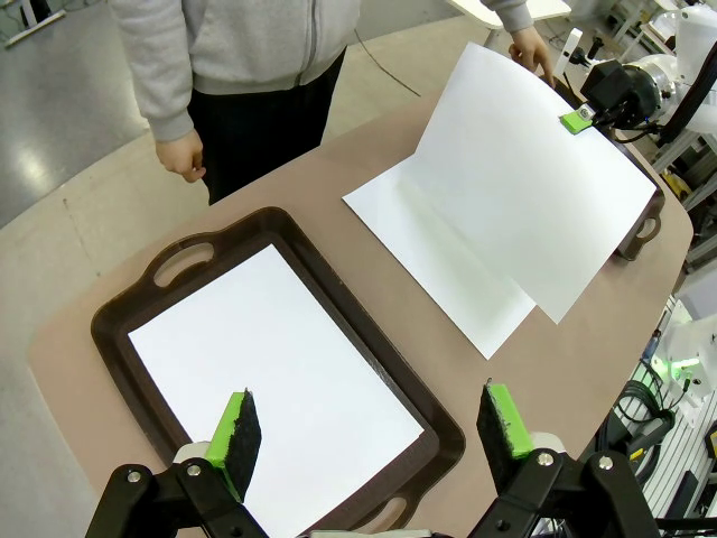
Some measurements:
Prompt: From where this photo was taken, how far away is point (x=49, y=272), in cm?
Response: 123.5 cm

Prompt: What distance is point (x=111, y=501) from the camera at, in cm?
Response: 7.4 cm

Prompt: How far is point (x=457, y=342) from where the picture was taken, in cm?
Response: 50.7 cm

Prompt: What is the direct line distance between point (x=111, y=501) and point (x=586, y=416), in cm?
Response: 60.1 cm

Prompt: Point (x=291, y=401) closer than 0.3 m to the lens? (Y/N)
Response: N

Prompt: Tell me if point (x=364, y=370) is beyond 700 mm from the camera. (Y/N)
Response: N

